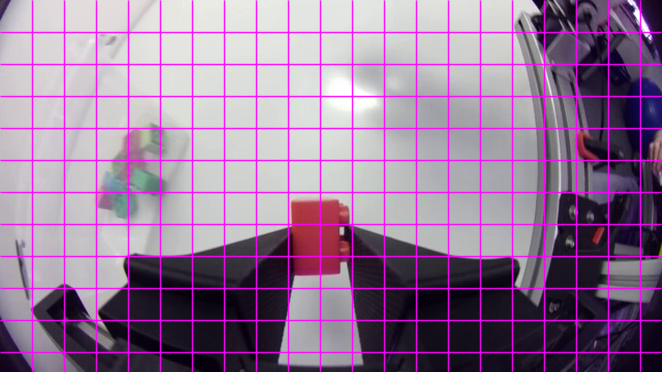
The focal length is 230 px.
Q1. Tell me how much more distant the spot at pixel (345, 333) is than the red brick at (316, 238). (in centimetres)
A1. 7.9

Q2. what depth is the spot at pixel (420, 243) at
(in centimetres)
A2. 18.7

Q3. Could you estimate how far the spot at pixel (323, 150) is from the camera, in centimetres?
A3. 22.2

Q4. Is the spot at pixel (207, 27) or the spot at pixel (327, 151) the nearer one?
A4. spot at pixel (327, 151)

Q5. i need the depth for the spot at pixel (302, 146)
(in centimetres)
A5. 22.7

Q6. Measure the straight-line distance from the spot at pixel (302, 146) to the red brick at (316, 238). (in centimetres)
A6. 14.0

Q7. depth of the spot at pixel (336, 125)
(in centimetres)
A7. 22.6

